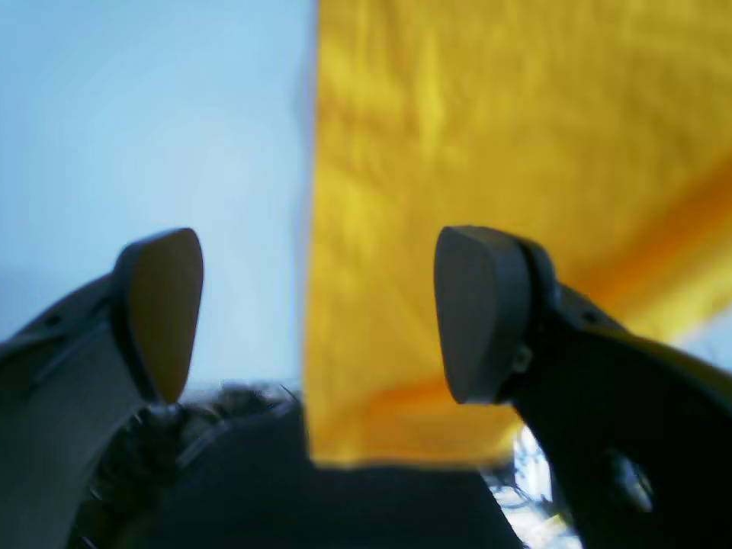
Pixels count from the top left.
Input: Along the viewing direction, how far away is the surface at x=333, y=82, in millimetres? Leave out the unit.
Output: 195
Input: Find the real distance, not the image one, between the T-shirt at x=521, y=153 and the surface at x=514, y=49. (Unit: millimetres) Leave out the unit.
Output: 47
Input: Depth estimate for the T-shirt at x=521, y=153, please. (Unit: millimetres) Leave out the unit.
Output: 199
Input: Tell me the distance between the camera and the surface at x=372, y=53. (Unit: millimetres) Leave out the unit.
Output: 194
